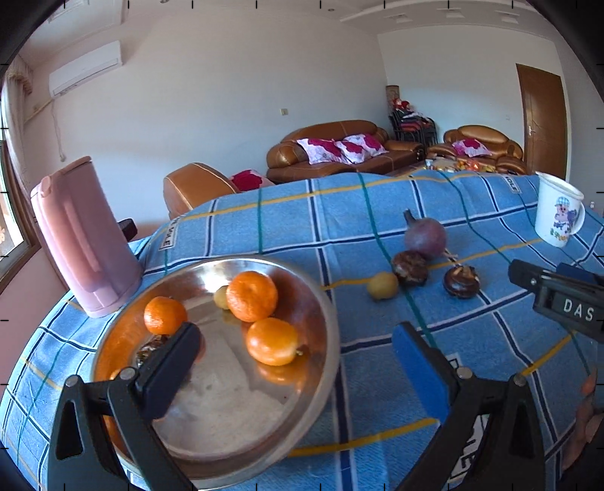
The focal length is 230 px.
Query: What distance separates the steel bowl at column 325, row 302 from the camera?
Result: about 0.172 m
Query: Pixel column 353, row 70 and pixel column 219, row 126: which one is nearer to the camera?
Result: pixel column 219, row 126
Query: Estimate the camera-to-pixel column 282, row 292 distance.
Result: about 0.220 m
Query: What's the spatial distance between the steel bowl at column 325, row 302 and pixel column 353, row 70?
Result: about 4.099 m
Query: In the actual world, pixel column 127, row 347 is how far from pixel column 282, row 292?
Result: about 0.181 m
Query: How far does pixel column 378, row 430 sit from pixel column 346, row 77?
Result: about 3.984 m
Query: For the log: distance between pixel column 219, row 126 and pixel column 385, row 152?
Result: about 2.072 m
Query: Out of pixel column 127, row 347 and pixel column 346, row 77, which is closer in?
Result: pixel column 127, row 347
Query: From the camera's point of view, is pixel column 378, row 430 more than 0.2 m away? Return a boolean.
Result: false
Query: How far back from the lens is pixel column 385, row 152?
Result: about 2.651 m
